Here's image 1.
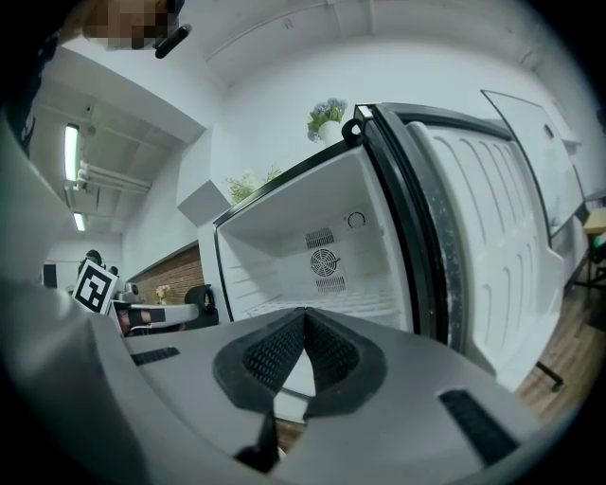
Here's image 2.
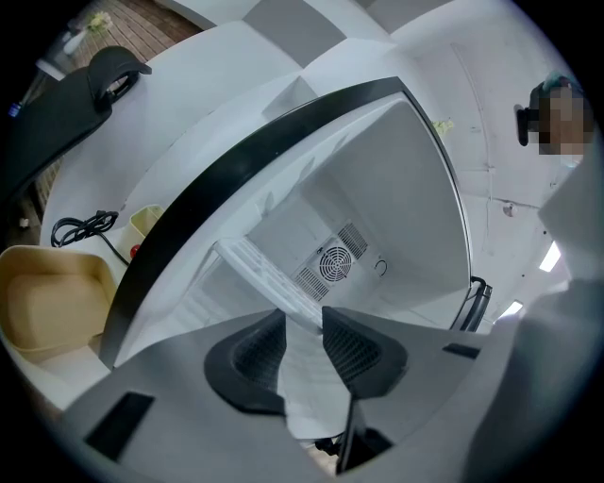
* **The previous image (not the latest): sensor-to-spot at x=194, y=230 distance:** 942 mm
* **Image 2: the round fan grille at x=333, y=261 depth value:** 305 mm
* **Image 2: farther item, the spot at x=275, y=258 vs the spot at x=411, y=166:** the spot at x=275, y=258
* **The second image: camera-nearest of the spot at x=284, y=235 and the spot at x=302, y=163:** the spot at x=302, y=163
